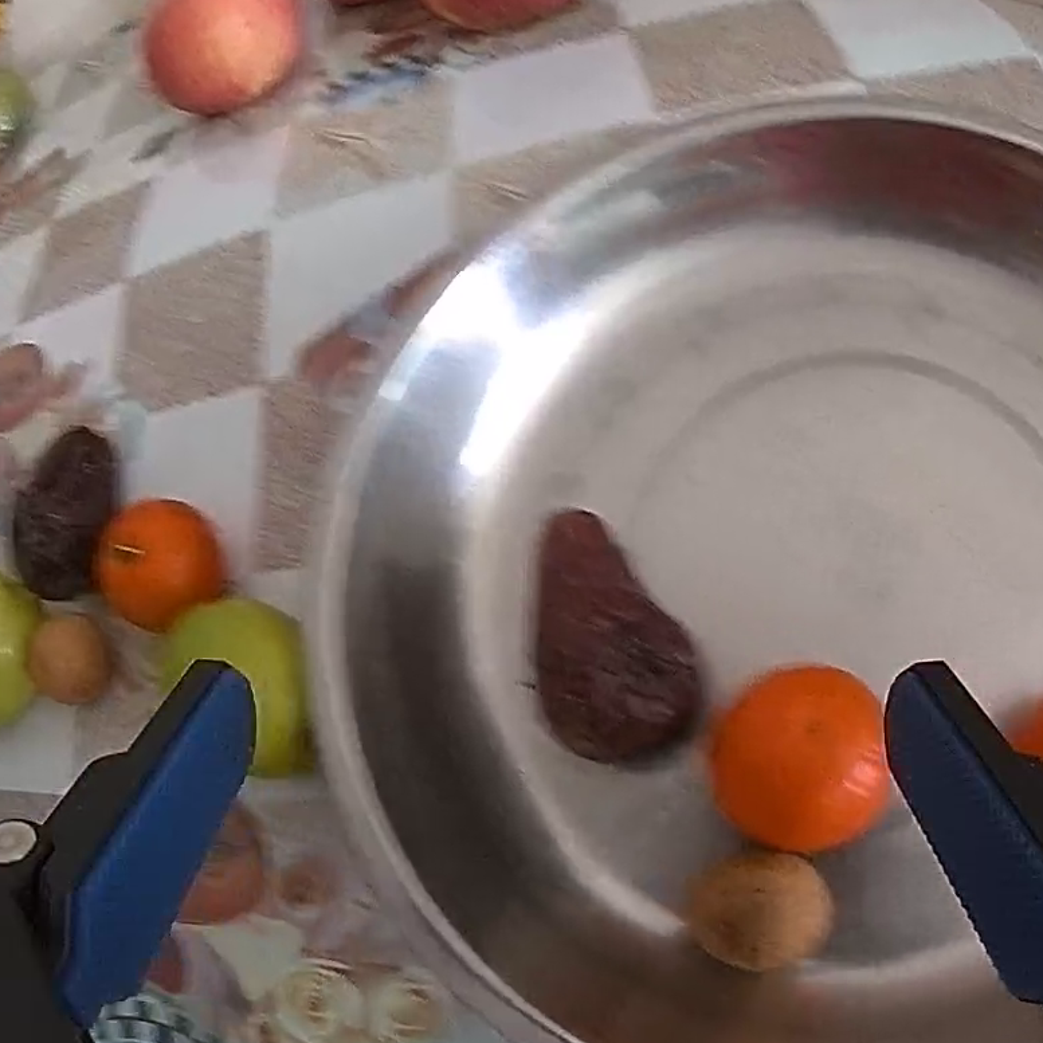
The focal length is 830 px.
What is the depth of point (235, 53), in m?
0.297
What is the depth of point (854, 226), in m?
0.210
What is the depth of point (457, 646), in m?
0.185
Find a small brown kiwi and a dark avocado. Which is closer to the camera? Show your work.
Small brown kiwi: at (760, 910), depth ≈ 13.4 cm
Dark avocado: at (610, 655), depth ≈ 15.5 cm
Comparison: 13.4 < 15.5
Answer: small brown kiwi
